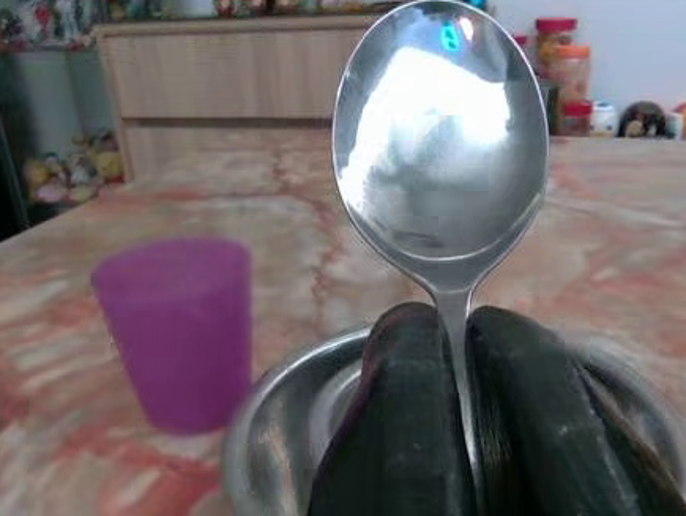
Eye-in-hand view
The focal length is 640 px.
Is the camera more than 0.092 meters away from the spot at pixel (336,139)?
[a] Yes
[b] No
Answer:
a
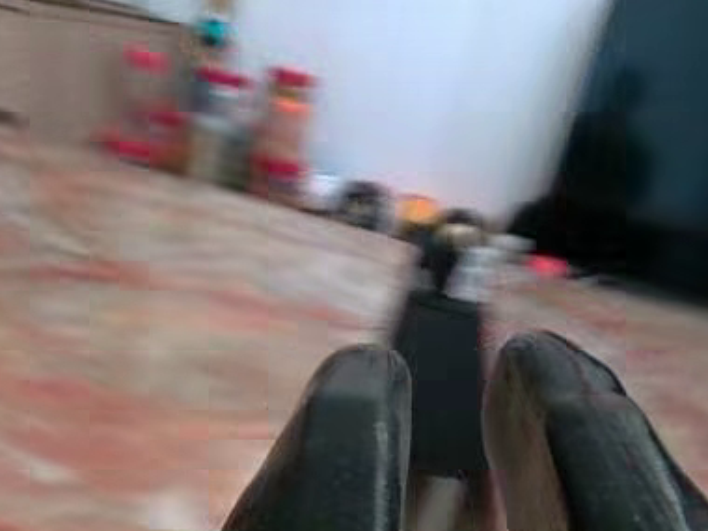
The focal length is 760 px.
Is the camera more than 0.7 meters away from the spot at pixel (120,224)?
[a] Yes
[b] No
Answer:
a
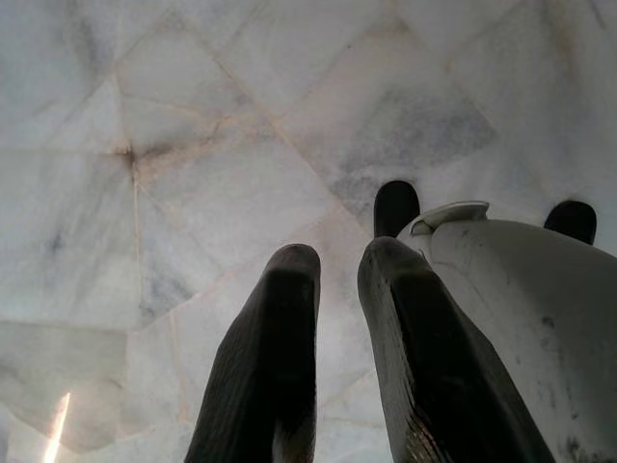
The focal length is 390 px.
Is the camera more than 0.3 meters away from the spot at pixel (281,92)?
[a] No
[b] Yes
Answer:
b
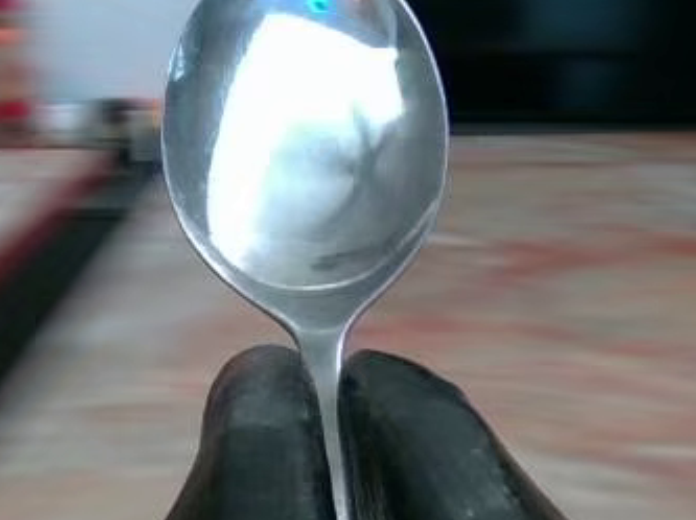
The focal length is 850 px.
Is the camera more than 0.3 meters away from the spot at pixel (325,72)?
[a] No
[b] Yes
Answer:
a
